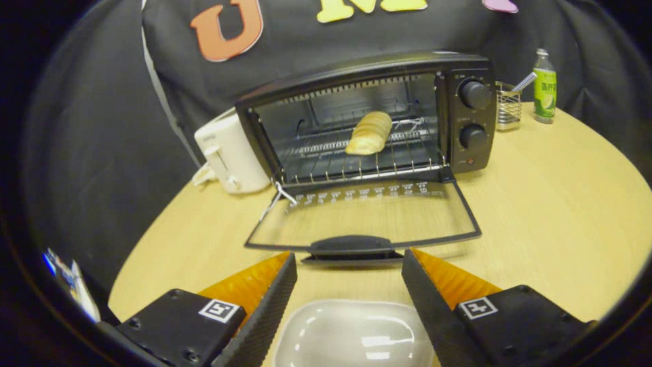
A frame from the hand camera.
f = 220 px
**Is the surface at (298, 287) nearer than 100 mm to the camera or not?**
No.

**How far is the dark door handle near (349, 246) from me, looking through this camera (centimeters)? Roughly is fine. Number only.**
19

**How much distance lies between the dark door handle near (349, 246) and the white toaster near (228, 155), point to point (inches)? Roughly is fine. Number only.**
10

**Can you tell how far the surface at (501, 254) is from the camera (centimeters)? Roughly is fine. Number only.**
17

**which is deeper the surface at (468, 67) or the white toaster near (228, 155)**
white toaster near (228, 155)

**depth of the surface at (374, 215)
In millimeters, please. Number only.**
272

